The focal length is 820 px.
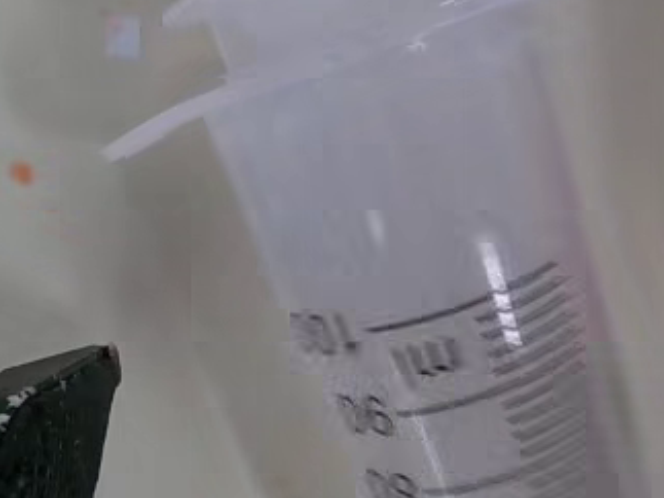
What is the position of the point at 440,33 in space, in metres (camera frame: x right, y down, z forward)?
(0.010, -0.021, 0.079)

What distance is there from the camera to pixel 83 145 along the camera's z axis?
0.356 feet

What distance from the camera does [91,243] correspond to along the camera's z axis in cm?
11.0

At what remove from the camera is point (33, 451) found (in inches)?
2.93

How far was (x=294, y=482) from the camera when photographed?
0.391 ft

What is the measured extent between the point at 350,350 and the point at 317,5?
0.038 meters

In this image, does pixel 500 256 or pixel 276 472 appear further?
pixel 276 472

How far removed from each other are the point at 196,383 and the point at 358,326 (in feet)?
0.126

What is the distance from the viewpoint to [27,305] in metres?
0.109

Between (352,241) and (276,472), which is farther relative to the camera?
(276,472)

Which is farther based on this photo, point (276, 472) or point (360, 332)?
point (276, 472)

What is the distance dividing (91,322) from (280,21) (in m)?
0.050

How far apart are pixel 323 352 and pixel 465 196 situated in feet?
0.072

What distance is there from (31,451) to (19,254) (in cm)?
4.1

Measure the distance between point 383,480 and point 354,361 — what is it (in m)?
0.015

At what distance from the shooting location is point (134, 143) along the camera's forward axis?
0.110 meters

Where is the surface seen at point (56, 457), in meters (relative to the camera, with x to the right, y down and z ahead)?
(-0.028, 0.021, 0.080)

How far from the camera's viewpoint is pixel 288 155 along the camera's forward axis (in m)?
0.085

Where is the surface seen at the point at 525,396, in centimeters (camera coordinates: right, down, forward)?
(2.1, 1.6, 8.8)

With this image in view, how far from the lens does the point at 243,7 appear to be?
9.0cm

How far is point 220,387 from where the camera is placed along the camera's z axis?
11.4 cm
